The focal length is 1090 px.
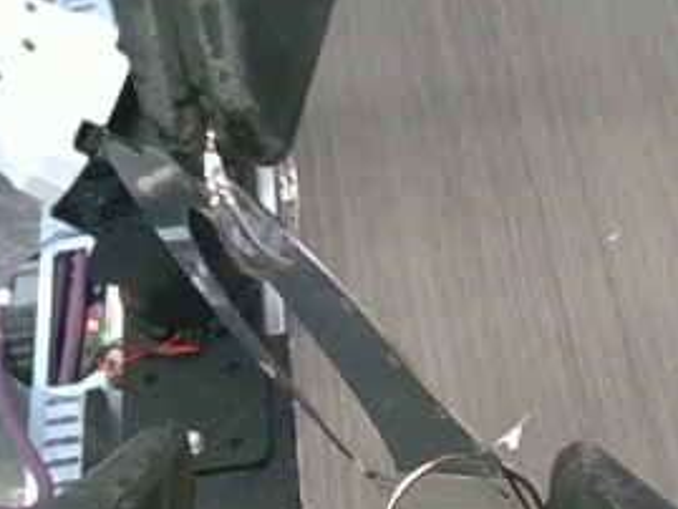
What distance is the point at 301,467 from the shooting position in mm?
502

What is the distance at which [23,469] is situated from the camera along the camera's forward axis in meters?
0.52

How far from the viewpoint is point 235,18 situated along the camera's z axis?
0.12m

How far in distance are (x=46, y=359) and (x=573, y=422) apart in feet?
0.85

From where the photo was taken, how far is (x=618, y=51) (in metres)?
0.61

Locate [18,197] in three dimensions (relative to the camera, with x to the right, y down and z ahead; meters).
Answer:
(-0.174, -0.030, 0.609)

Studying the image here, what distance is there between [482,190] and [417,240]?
46 millimetres

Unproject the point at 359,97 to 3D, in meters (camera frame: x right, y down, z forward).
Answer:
(0.012, -0.087, 0.619)

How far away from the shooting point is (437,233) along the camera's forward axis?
56.3cm

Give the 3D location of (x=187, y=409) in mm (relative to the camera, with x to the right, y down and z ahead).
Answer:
(-71, 74, 518)

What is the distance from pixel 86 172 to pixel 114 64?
1.73 inches

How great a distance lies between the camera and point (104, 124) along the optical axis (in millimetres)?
425

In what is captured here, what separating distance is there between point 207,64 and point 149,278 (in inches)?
14.10

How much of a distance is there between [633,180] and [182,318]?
24.1cm

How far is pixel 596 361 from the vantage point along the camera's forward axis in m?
0.51

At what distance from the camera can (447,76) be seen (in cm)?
62.0

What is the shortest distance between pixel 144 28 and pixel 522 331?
0.42m

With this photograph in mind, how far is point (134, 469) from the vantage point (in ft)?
0.42
